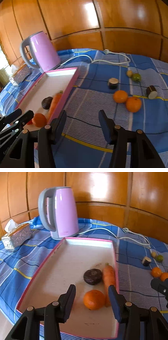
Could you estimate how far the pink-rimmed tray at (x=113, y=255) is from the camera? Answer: approximately 241mm
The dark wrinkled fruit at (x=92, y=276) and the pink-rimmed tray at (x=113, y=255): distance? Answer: approximately 96mm
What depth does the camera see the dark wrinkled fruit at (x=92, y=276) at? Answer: approximately 187mm
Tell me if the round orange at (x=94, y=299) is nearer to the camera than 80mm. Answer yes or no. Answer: no
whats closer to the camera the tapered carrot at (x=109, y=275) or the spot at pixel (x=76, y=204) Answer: the tapered carrot at (x=109, y=275)
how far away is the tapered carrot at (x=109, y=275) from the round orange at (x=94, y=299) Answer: approximately 67mm
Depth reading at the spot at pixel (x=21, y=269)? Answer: approximately 241mm
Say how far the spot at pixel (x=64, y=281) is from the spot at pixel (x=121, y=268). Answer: approximately 160mm
